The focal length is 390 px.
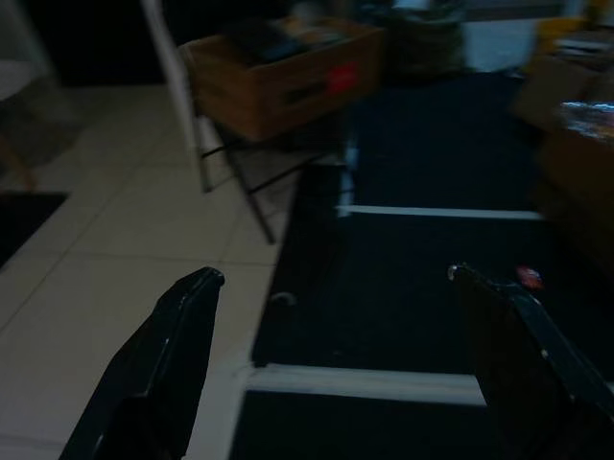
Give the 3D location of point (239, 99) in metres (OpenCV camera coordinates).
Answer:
(-0.163, -0.304, 0.899)

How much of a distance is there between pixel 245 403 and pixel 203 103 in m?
0.75

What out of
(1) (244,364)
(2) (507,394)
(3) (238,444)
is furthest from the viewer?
(1) (244,364)

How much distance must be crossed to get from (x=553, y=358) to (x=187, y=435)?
0.07 m

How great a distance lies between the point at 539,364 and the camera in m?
0.07

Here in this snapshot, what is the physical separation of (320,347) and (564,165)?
0.80 m

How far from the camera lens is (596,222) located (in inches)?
38.58

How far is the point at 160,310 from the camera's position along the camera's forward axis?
0.276ft

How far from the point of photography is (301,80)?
905 mm

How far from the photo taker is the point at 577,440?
0.211 feet

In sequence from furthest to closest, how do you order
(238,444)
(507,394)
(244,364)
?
(244,364) > (238,444) > (507,394)

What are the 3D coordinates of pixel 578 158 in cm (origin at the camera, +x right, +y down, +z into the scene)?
(68.1, -18.4, 98.3)

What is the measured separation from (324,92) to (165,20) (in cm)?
48.0

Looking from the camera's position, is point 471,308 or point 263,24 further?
point 263,24

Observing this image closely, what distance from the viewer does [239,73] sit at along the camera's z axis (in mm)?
856

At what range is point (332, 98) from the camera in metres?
0.98

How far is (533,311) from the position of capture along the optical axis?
78 millimetres

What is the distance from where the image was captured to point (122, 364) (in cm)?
7.1

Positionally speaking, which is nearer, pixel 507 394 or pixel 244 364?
pixel 507 394

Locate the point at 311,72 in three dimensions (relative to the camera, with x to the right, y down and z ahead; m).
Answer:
(0.003, -0.370, 0.908)

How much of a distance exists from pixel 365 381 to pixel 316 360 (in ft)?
0.39

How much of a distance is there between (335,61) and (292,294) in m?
0.60

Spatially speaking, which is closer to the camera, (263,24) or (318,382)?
(318,382)
